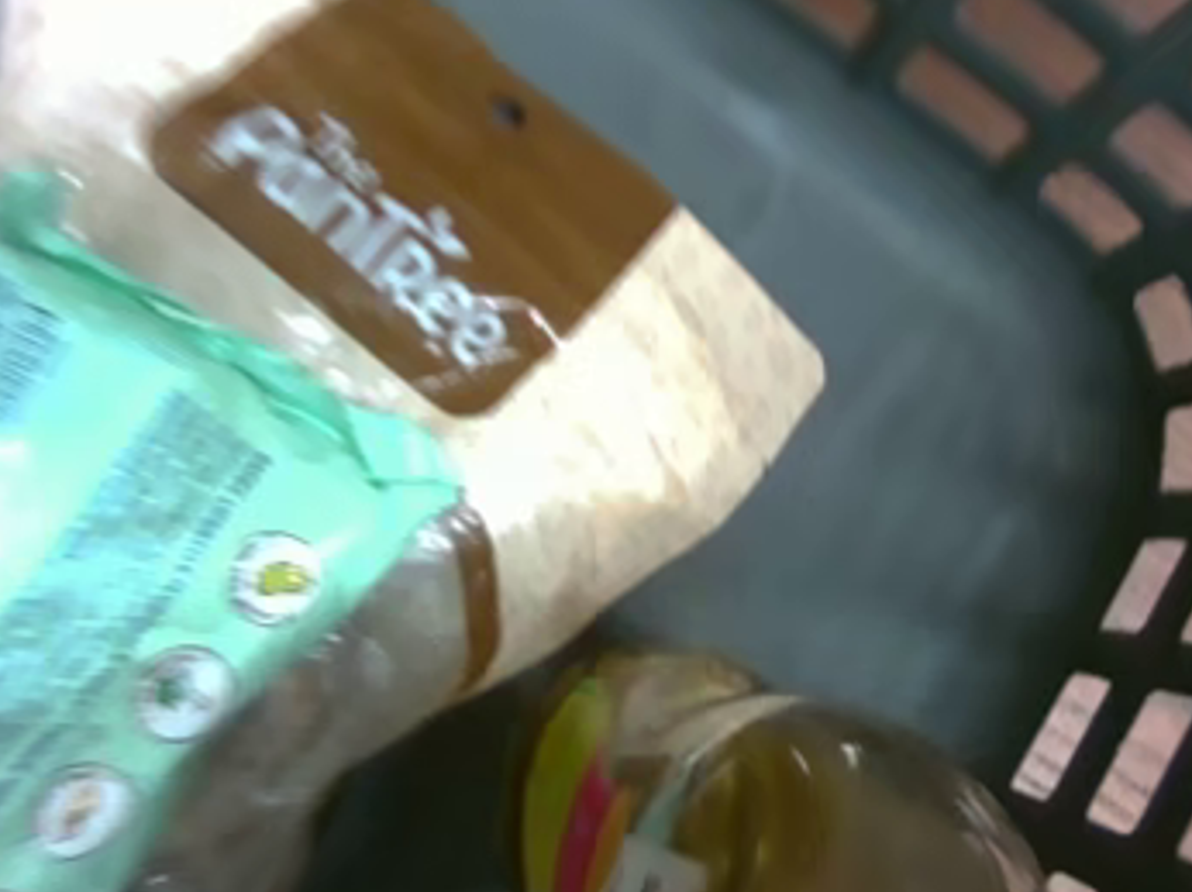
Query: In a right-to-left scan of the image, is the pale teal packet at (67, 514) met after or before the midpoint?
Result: After
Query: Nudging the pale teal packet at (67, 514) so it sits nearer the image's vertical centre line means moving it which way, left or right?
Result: Right
